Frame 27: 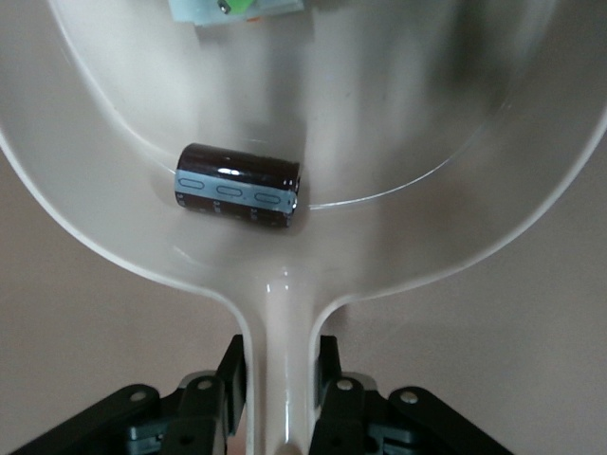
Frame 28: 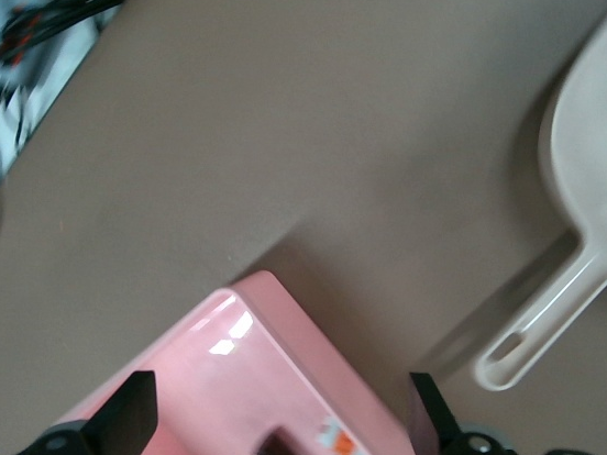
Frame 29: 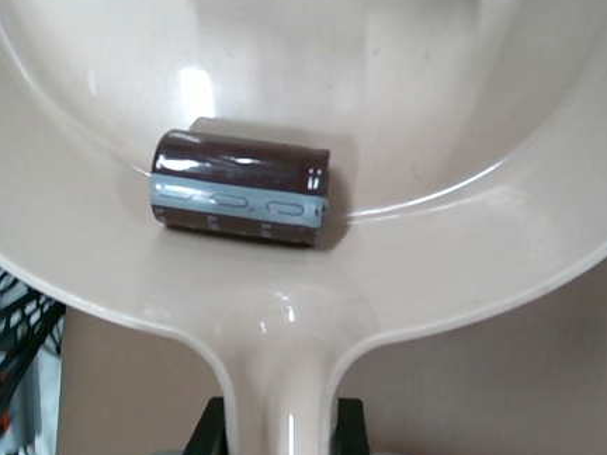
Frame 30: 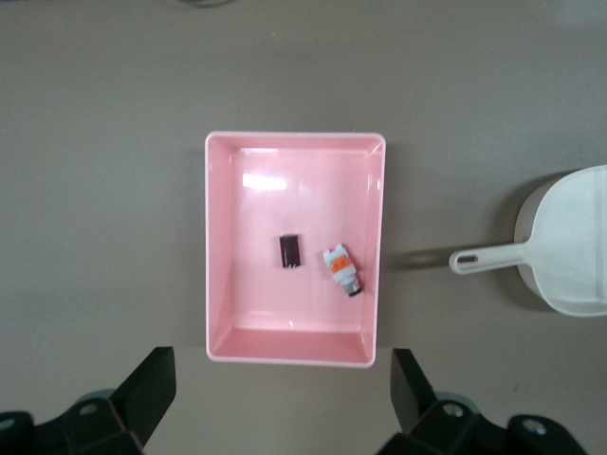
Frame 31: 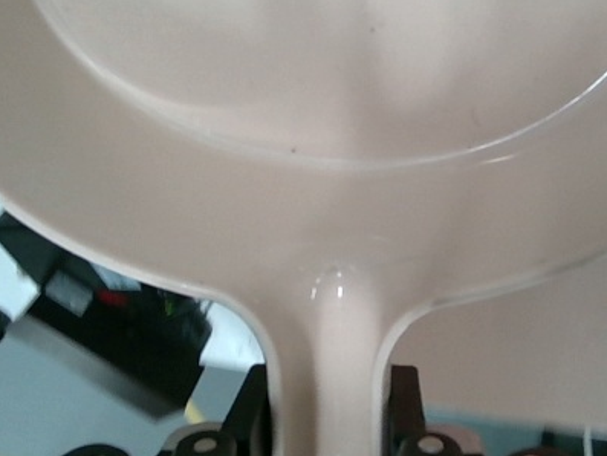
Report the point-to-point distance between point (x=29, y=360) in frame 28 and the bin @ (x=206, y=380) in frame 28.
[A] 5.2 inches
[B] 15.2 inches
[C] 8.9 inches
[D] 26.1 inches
[C] 8.9 inches
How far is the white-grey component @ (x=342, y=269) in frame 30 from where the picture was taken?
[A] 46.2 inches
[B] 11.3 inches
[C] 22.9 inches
[C] 22.9 inches
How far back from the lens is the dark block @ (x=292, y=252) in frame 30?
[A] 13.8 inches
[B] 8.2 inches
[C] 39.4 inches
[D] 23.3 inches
[D] 23.3 inches
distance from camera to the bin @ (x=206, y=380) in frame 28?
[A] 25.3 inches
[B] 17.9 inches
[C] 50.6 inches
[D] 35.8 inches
[B] 17.9 inches
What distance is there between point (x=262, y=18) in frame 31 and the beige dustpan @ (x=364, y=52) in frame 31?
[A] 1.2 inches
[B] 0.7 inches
[A] 1.2 inches
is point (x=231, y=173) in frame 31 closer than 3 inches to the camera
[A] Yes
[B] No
[B] No
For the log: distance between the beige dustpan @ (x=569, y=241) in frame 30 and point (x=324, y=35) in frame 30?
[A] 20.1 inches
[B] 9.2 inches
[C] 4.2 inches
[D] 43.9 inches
[A] 20.1 inches
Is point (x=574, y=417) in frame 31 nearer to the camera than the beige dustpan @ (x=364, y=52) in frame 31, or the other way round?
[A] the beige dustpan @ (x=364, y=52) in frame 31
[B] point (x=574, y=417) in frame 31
[A] the beige dustpan @ (x=364, y=52) in frame 31
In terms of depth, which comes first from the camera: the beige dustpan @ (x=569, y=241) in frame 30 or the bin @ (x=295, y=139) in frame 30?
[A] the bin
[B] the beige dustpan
[A] the bin
